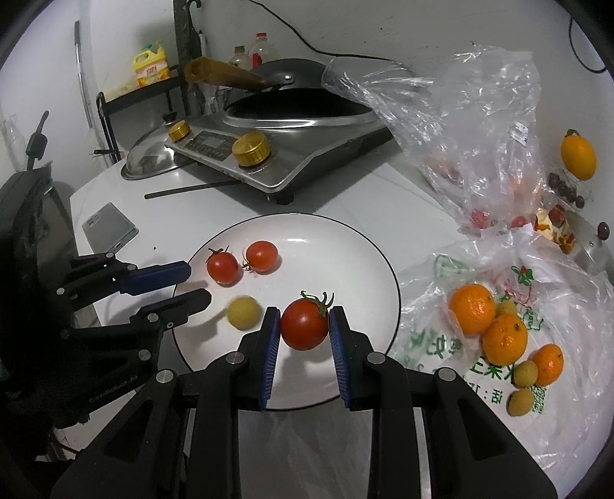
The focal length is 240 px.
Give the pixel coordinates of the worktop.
[365, 192]
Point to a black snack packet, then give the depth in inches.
I'd need a view that shows the black snack packet, and this one doesn't.
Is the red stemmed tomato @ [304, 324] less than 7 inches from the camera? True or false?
true
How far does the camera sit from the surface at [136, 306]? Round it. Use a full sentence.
The z-distance from the camera to the surface at [136, 306] is 8 inches.
